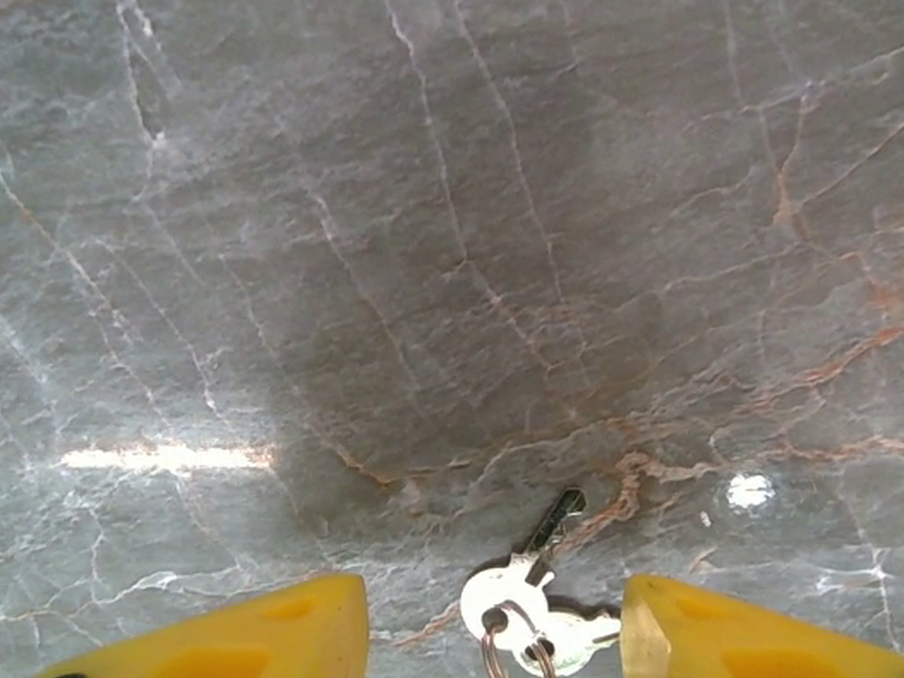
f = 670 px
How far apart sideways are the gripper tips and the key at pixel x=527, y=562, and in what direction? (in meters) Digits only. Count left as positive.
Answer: -0.005
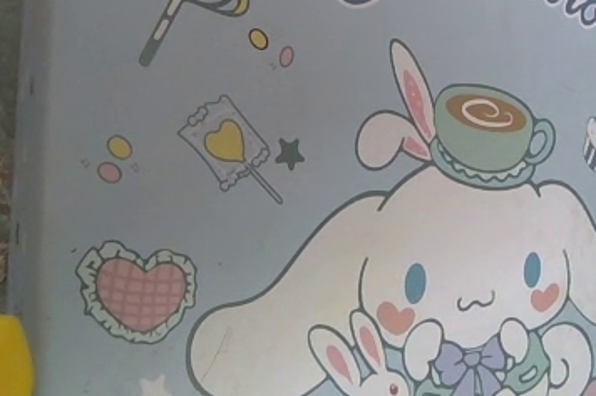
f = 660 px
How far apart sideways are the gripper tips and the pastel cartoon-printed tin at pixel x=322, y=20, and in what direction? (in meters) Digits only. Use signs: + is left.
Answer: +0.007
